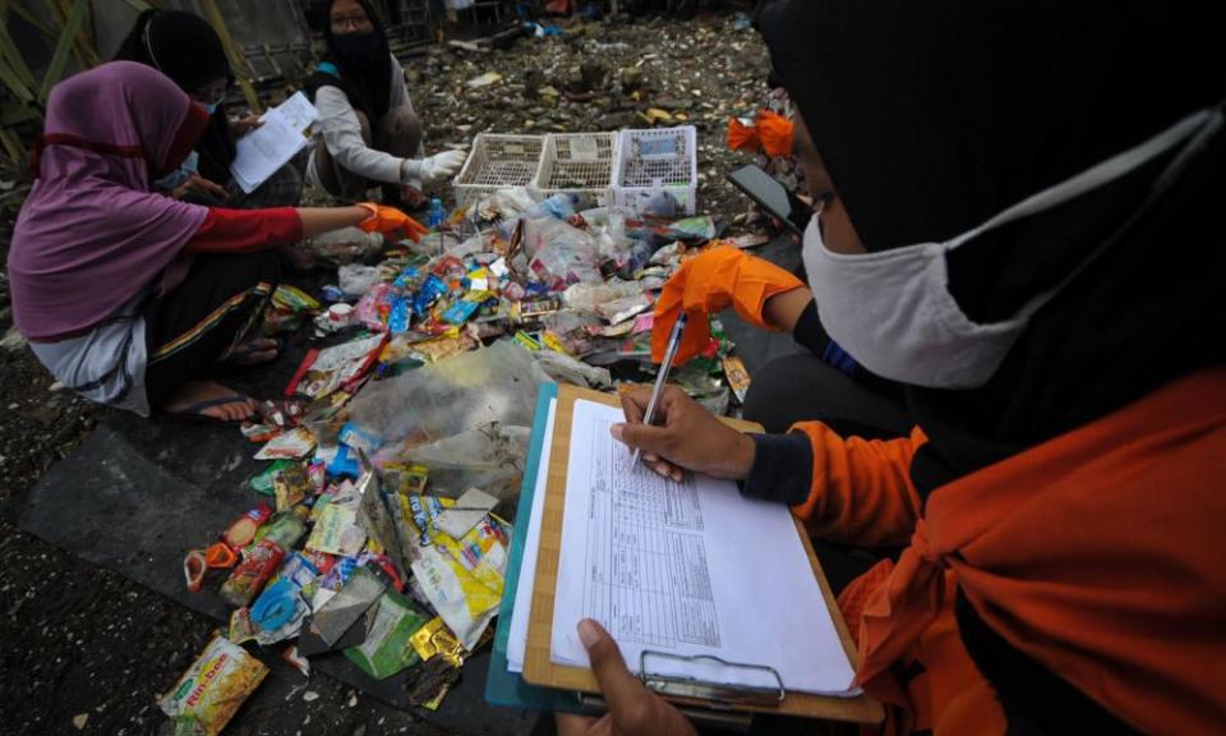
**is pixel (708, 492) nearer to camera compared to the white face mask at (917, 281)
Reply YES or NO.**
NO.

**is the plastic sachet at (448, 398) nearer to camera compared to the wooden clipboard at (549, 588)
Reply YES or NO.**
NO.

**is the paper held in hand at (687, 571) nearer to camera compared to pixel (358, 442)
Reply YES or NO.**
YES.

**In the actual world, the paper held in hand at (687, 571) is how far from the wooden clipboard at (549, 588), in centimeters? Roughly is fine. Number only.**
9

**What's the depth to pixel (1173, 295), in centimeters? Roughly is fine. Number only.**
28

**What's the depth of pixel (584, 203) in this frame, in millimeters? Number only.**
1180

